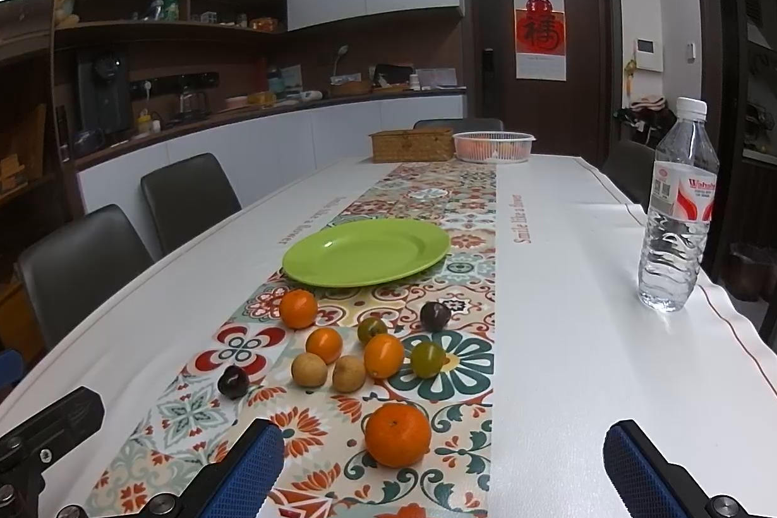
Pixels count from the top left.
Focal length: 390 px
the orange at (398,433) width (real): 0.039 m
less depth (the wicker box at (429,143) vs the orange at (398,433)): the orange
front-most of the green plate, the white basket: the green plate
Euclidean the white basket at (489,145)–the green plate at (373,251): 0.745 m
